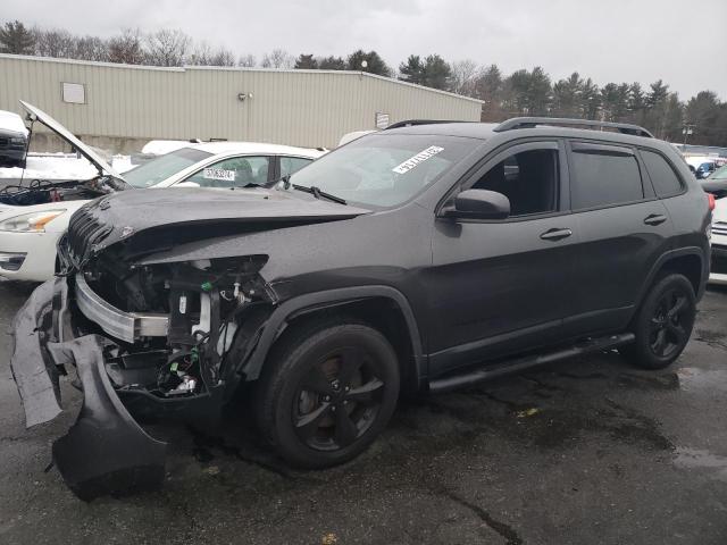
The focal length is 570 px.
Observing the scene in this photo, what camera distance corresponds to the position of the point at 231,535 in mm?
2424

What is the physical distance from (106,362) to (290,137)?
79.5 feet

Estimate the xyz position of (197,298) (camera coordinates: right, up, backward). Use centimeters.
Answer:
(-76, -12, -261)

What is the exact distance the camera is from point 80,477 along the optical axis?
2.27 meters

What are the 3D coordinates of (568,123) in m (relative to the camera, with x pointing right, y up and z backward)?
(1.40, 1.02, -3.92)

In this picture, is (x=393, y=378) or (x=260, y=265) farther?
(x=393, y=378)

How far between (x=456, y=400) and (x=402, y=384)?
0.78 metres

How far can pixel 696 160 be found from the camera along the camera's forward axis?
2712 cm

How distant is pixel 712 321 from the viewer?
6.31 metres

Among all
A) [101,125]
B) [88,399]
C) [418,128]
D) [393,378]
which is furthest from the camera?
[101,125]

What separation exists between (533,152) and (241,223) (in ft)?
6.55

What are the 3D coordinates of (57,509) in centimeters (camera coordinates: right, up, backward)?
(-134, -104, -252)

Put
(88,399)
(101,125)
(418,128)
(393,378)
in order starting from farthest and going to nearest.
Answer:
(101,125) → (418,128) → (393,378) → (88,399)

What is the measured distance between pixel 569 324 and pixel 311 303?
1.96m

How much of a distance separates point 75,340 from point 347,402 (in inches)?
51.8

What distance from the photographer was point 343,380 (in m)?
2.88

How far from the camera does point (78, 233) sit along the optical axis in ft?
9.84

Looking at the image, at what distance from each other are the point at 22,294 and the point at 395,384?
4.30 metres

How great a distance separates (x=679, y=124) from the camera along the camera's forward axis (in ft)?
217

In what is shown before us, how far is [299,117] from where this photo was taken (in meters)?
25.6

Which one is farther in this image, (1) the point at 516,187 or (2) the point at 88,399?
(1) the point at 516,187

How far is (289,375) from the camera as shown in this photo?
8.73 ft
